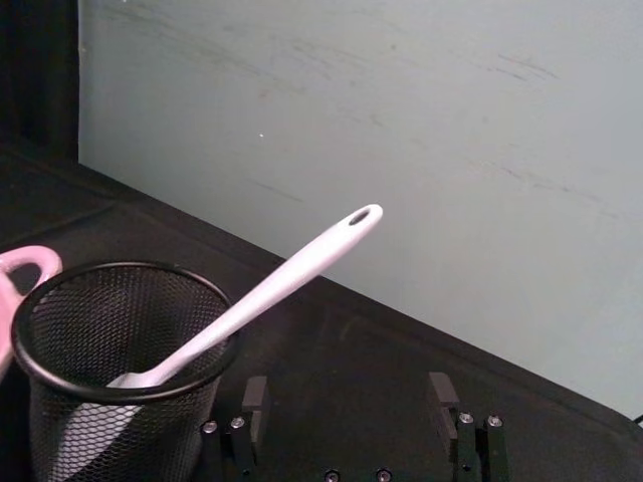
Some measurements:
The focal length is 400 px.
(1) What would the handle at pixel (338, 240) measure tip to tip? Report lengths in centimeters. Round it.
Solution: 13 cm.
(2) distance from the handle at pixel (338, 240) to the cup at pixel (30, 255)? Report lengths in centimeters. Round it.
Solution: 19 cm.
(3) Please compare the handle at pixel (338, 240) and the cup at pixel (30, 255) and say which is nearer to the camera.
Solution: The handle.
